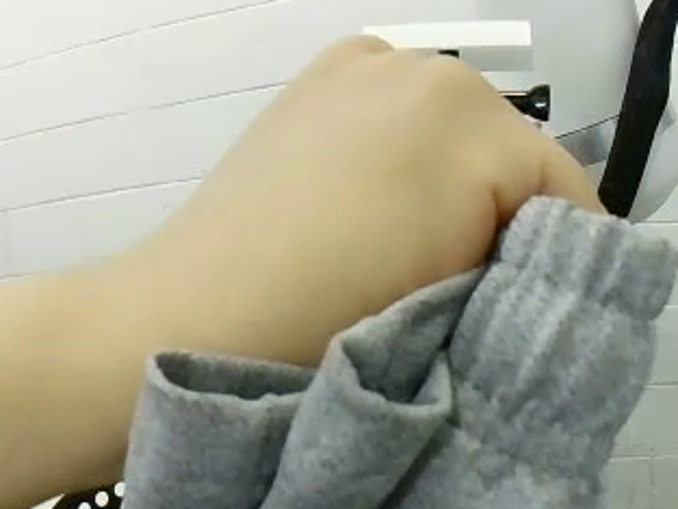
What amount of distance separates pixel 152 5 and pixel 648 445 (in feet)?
5.22

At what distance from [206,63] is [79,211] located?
20.22 inches

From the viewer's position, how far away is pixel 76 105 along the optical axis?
1905 mm

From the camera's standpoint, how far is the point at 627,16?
37.5cm

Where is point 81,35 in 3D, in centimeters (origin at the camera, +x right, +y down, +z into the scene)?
(-64.3, -56.6, 186.6)

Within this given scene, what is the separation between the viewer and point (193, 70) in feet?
5.99

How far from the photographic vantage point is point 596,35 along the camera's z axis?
0.38 meters

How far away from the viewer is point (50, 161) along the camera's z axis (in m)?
1.95

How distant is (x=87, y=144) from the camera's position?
192.2cm

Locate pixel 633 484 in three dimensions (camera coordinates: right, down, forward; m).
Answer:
(0.724, 0.545, 1.765)

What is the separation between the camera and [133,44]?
1844 mm

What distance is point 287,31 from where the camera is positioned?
1759mm

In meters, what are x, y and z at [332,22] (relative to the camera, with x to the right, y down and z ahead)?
(-0.015, -0.528, 1.734)

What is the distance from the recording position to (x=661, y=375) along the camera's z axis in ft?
5.57

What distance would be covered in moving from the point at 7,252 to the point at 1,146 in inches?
11.59

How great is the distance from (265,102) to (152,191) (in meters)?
0.36
